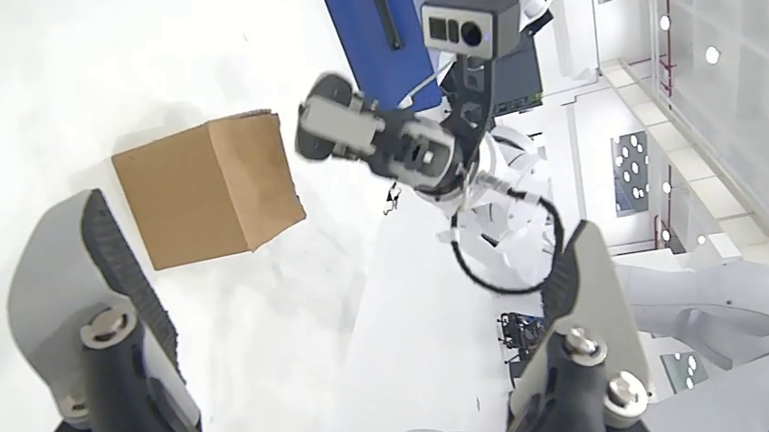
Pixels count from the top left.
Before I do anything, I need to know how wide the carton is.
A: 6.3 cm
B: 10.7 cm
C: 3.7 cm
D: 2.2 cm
B
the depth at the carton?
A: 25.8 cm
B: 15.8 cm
A
